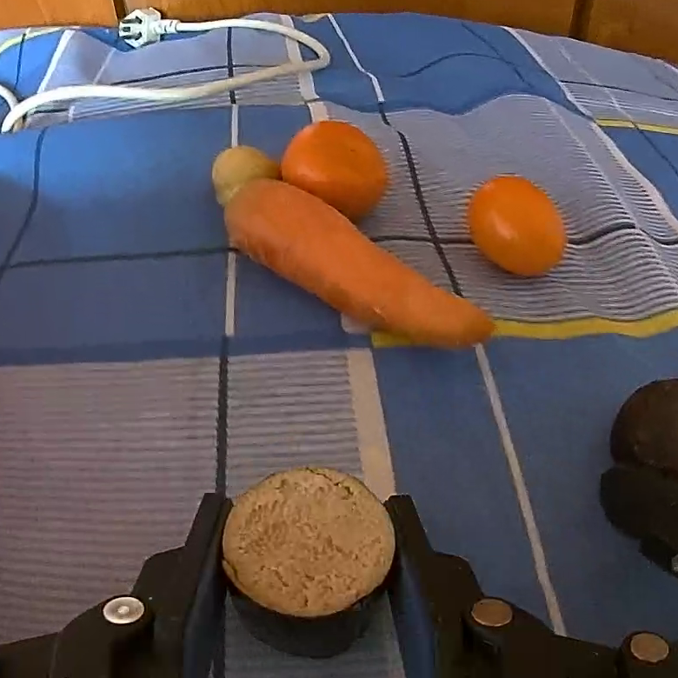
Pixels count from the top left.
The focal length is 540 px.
- the carrot est. width: 2.4 cm
- the carrot z-depth: 16.9 cm
